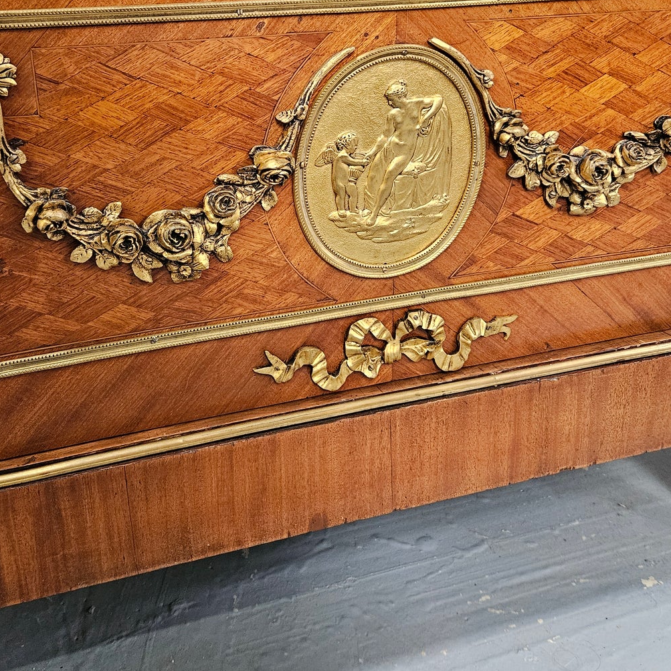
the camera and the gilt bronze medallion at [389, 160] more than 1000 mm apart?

no

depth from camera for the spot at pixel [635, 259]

885 mm

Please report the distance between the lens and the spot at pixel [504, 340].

867 mm

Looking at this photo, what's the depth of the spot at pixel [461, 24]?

790 mm

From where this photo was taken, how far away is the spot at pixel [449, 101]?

804 mm

